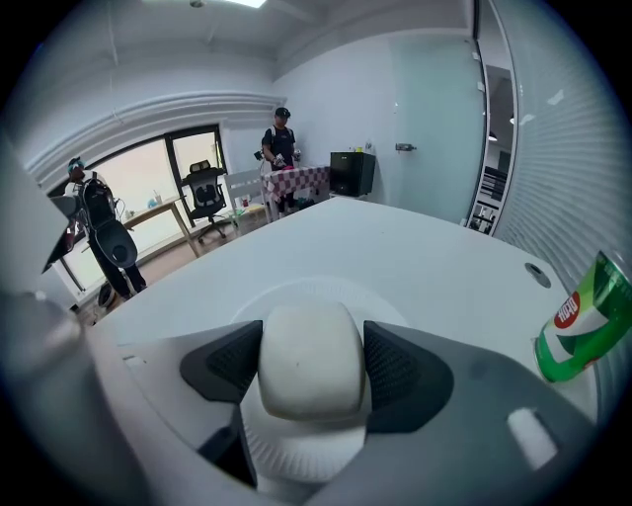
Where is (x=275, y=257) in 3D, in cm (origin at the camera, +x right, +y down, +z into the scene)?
(-5.8, 1.0, 20.7)

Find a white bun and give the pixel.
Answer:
(311, 370)

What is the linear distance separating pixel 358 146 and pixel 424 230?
1959 mm

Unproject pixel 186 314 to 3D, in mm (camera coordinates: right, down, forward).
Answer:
(-146, 73, 129)

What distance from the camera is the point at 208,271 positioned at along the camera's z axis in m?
0.189

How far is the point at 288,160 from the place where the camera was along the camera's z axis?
2.022 metres

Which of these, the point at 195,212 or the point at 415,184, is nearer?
the point at 415,184

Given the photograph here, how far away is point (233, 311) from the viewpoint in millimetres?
135

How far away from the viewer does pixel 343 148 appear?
181.1 cm

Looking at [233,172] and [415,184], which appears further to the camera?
[233,172]

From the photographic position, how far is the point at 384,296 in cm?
13.6

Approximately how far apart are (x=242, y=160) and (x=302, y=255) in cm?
302.8

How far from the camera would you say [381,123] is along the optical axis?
1317mm

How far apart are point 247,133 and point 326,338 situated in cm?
329.2

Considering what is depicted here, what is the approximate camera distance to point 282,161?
1.809 meters

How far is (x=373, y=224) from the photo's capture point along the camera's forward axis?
26.9cm

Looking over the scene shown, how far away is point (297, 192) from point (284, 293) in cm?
287.9

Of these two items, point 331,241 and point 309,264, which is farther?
point 331,241
